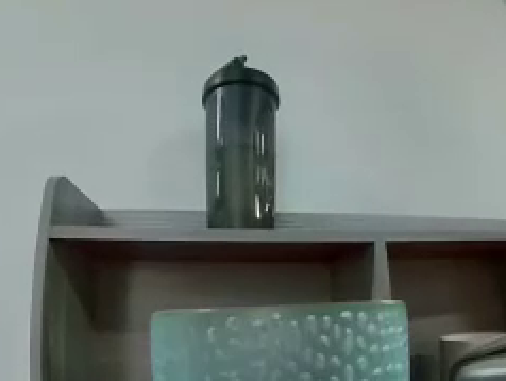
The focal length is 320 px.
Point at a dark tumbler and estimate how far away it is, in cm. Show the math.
Position in the image: (239, 94)
Edges: (207, 142), (275, 142)
Size in the image = 275 - 207 = 68 px
Real size ≈ 7.1 cm
Distance from the camera = focal length × real size / size in the image = 320 × 7.1 / 68 = 33.4 cm
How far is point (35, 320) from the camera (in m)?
0.224
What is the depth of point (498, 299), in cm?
45.8
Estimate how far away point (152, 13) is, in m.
0.471
